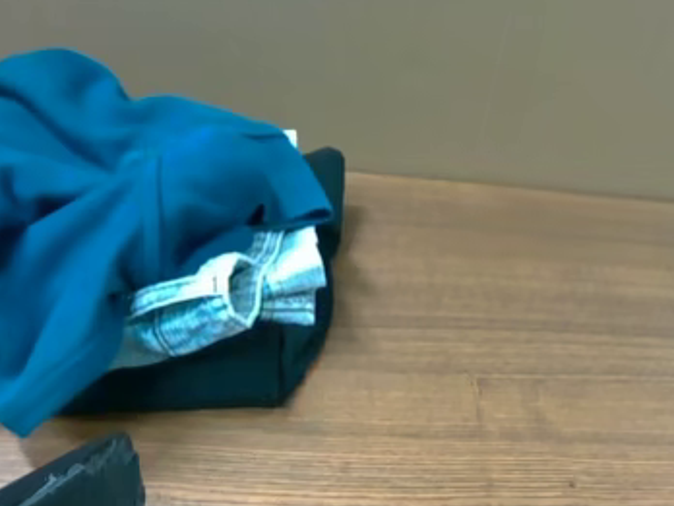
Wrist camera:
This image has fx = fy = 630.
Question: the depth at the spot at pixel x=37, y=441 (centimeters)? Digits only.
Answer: 34.5

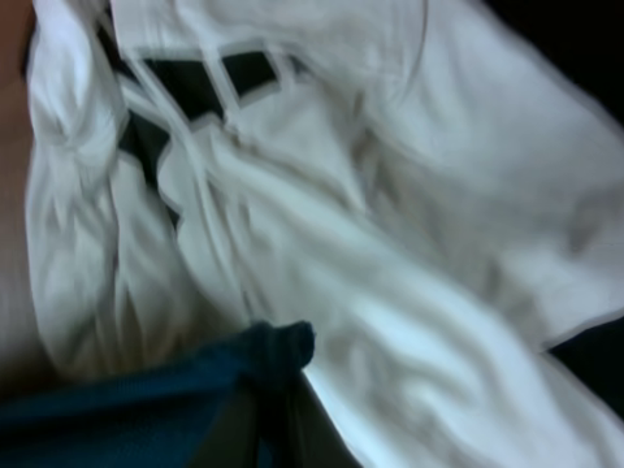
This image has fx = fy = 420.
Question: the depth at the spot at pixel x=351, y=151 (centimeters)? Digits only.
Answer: 18.9

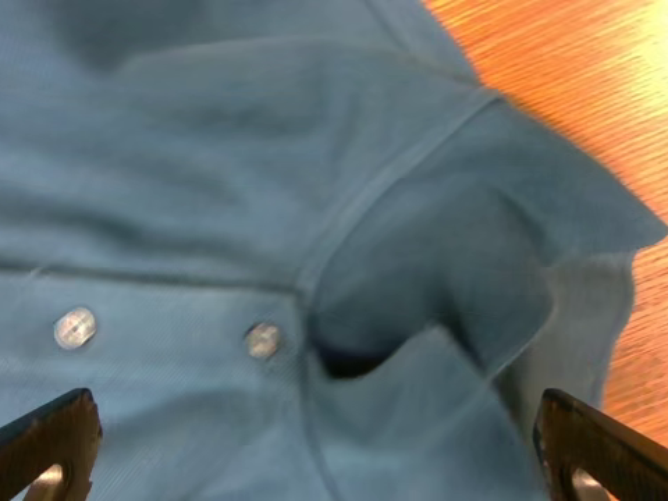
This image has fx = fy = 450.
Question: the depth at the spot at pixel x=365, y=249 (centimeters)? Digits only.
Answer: 19.9

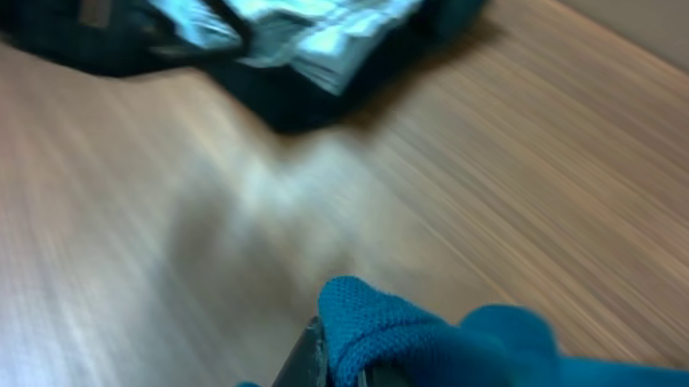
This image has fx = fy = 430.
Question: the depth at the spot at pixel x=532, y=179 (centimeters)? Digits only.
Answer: 34.2

